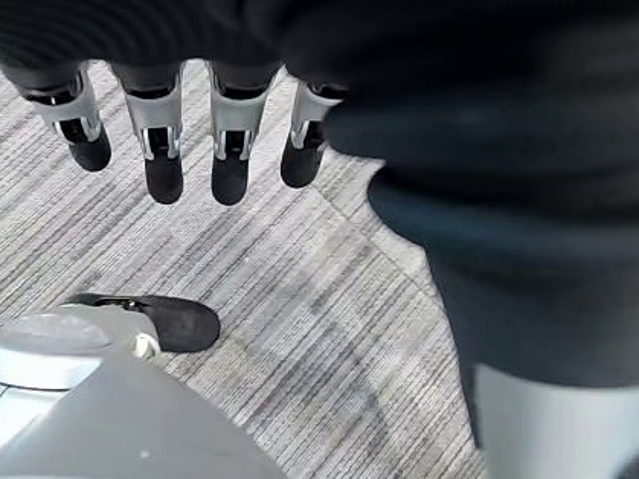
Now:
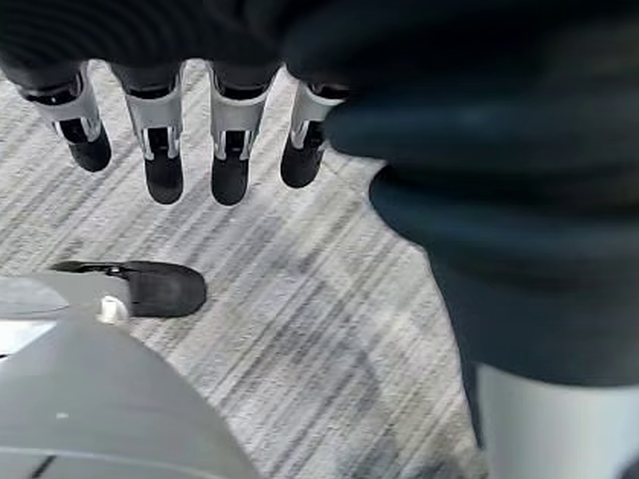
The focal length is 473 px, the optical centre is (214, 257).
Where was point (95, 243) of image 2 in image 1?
[112, 276]
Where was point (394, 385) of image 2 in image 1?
[403, 430]
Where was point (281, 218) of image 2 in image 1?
[295, 258]
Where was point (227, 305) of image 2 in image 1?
[240, 343]
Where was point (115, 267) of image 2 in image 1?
[131, 301]
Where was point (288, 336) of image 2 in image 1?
[299, 376]
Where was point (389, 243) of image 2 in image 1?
[400, 287]
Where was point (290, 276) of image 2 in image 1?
[302, 317]
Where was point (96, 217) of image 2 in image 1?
[115, 251]
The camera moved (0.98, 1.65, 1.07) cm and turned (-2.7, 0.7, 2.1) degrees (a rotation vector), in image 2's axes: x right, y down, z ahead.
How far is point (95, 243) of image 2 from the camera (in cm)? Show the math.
In image 1: (112, 276)
Lens distortion: small
Without the rotation = (112, 276) rotated by (2.7, -0.7, -2.1) degrees = (106, 258)
Parallax in y = 258 − 243 = 15 px
Pixels from centre = 258 − 257 = 1 px
Depth = (focal length × move down − pixels from centre × move ahead) / parallax = (473 × 1.65 − 1 × 1.07) / 15 = (780.45 − 1.07) / 15 = 779.38 / 15 = 52.0 cm
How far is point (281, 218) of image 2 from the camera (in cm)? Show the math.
In image 1: (295, 258)
Lens distortion: small
Without the rotation = (295, 258) rotated by (2.7, -0.7, -2.1) degrees = (289, 233)
Parallax in y = 233 − 218 = 15 px
Pixels from centre = 233 − 257 = -24 px
Depth = (focal length × move down − pixels from centre × move ahead) / parallax = (473 × 1.65 − (-24) × 1.07) / 15 = (780.45 − (-25.68)) / 15 = 806.13 / 15 = 53.7 cm
